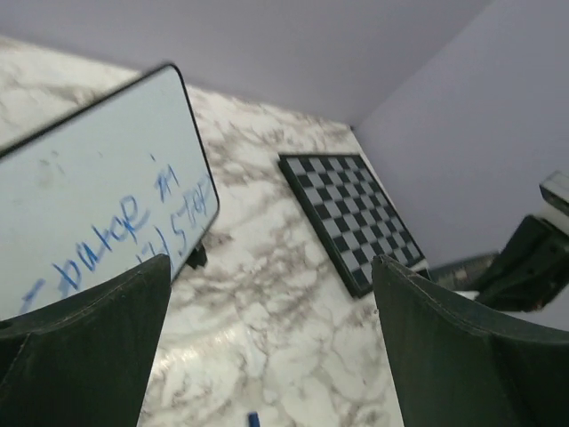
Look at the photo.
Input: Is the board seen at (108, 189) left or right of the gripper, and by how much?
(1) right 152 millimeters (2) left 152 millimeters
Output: (2)
